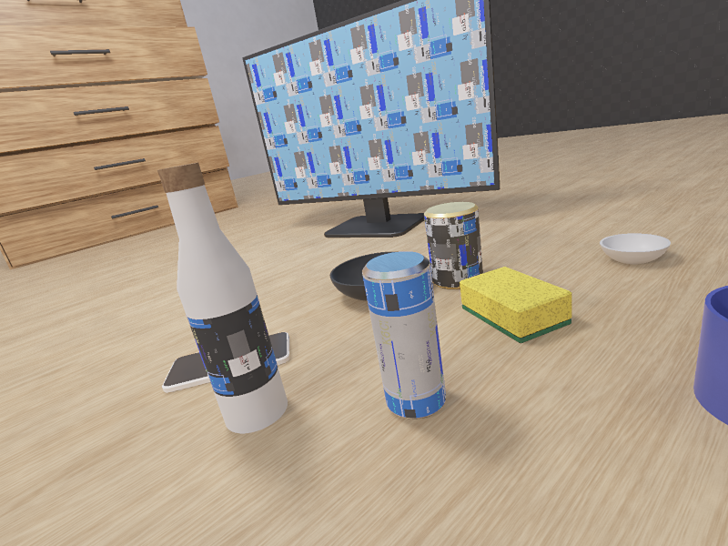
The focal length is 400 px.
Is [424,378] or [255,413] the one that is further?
[255,413]

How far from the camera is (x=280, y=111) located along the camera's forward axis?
99.4 centimetres

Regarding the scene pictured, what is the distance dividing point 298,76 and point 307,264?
46.0cm

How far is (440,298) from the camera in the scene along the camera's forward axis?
0.548 meters

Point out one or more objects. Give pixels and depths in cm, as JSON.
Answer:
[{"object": "can", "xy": [406, 333], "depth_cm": 30.4}, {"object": "bottle", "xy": [223, 308], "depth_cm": 31.8}, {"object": "monitor", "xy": [381, 111], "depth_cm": 86.1}]

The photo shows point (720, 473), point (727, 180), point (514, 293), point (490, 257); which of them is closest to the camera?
point (720, 473)

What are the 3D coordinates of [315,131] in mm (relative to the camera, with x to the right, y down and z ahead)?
(-117, -340, 965)

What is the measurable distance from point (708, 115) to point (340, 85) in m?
2.024

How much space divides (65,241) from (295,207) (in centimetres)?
78.1

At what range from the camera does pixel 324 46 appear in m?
0.871

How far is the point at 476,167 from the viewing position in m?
0.805

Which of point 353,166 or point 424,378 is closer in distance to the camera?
point 424,378

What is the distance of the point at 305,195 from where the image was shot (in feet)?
3.460

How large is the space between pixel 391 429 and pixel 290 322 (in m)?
0.266

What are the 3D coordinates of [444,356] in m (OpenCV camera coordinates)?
(0.084, 0.086, 0.417)

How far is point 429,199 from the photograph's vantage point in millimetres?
1190

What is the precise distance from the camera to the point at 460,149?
0.808m

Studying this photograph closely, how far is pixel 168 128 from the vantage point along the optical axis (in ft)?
4.766
